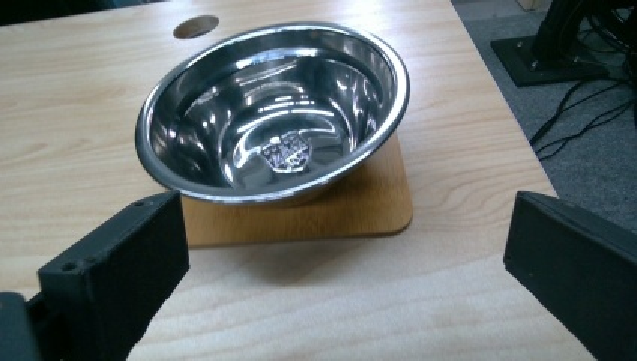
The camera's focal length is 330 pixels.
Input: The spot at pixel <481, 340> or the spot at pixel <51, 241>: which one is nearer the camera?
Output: the spot at pixel <481, 340>
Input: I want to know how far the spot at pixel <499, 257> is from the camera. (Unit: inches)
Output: 5.7 inches
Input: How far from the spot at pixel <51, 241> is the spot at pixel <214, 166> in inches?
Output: 4.1 inches
